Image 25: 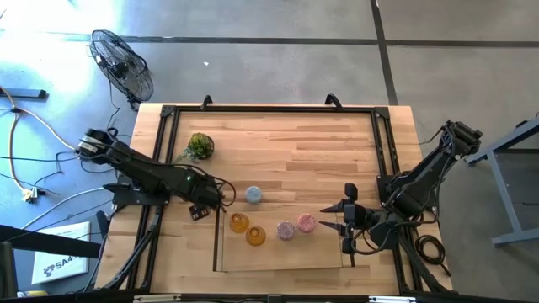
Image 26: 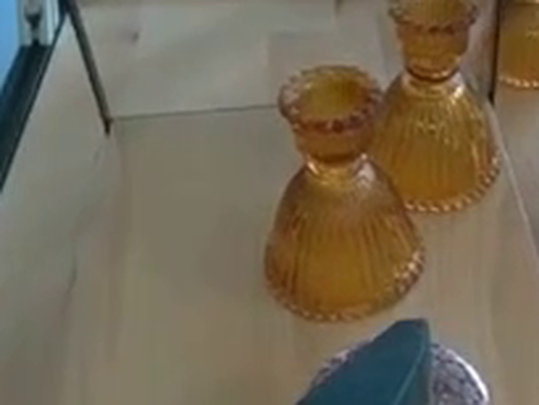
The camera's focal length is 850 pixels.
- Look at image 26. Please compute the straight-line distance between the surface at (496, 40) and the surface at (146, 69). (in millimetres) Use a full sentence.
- The surface at (496, 40) and the surface at (146, 69) sit about 228 mm from each other.
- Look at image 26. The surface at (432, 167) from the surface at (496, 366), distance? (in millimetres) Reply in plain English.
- Straight-line distance, the surface at (432, 167) to the surface at (496, 366): 105 mm.
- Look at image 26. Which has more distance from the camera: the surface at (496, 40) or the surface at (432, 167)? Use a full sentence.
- As for the surface at (432, 167) and the surface at (496, 40), the farther away is the surface at (496, 40).
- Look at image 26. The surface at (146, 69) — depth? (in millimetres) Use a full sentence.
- The depth at the surface at (146, 69) is 586 mm.
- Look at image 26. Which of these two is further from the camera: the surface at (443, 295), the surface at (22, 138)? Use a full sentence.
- Comparing the surface at (443, 295) with the surface at (22, 138), the object at greater depth is the surface at (22, 138).
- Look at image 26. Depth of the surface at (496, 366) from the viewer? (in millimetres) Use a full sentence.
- The z-distance from the camera to the surface at (496, 366) is 330 mm.
